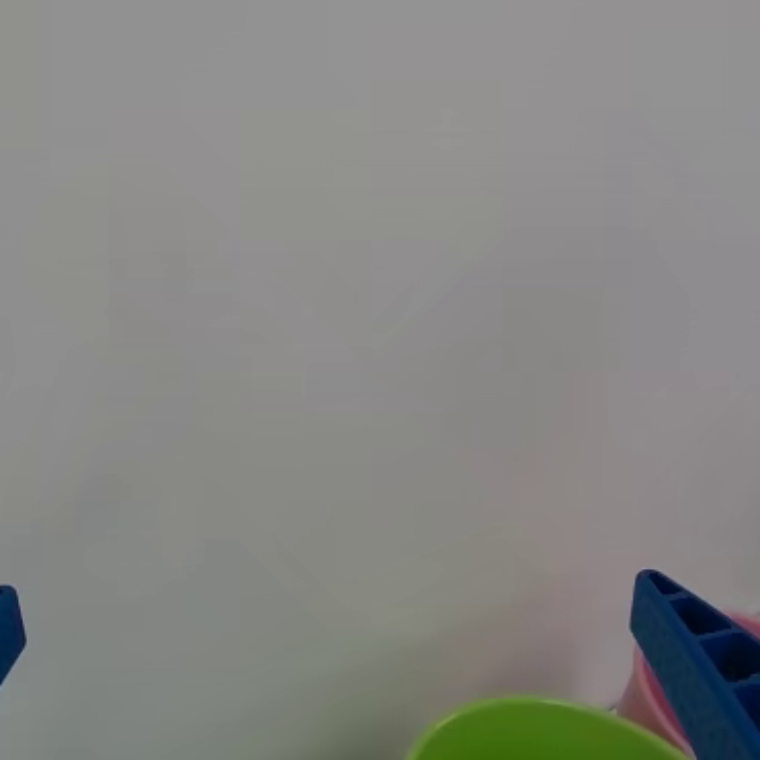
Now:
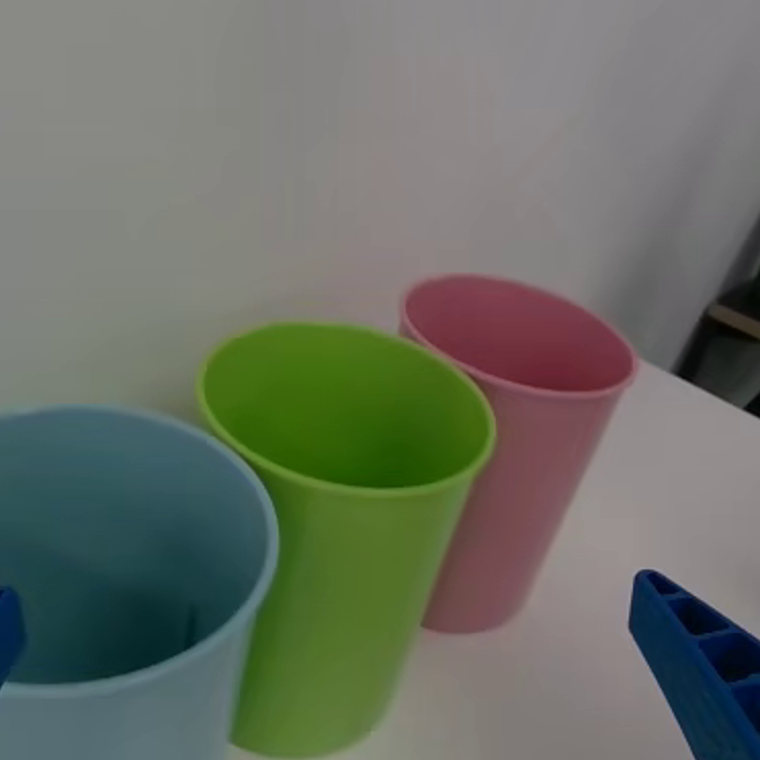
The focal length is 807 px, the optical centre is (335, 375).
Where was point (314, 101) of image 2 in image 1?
[536, 422]
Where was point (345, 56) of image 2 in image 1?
[575, 371]
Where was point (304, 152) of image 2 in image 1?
[518, 477]
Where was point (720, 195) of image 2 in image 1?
out of view
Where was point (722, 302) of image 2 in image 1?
out of view
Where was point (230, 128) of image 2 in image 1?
[442, 461]
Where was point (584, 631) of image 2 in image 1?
out of view
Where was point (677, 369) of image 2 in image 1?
out of view
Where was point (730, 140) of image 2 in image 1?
out of view
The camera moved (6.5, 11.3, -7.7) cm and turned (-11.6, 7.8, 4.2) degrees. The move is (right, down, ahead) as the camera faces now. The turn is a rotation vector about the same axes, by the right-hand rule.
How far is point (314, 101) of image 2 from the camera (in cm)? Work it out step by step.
In image 1: (536, 422)
Lens distortion: small
Corrected for the turn = (536, 422) rotated by (11.6, -7.8, -4.2) degrees = (421, 248)
Parallax in y = 248 - 101 = 147 px
Pixels from centre = 248 - 375 = -127 px
Depth = (focal length * move down - pixels from centre * move ahead) / parallax = (807 * 11.3 - (-127) * (-7.7)) / 147 = (9119.1 - 977.9) / 147 = 8141.2 / 147 = 55.4 cm
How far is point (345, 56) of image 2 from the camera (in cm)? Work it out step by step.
In image 1: (575, 371)
Lens distortion: small
Corrected for the turn = (575, 371) rotated by (11.6, -7.8, -4.2) degrees = (456, 194)
Parallax in y = 194 - 56 = 138 px
Pixels from centre = 194 - 375 = -181 px
Depth = (focal length * move down - pixels from centre * move ahead) / parallax = (807 * 11.3 - (-181) * (-7.7)) / 138 = (9119.1 - 1393.7) / 138 = 7725.4 / 138 = 56.0 cm
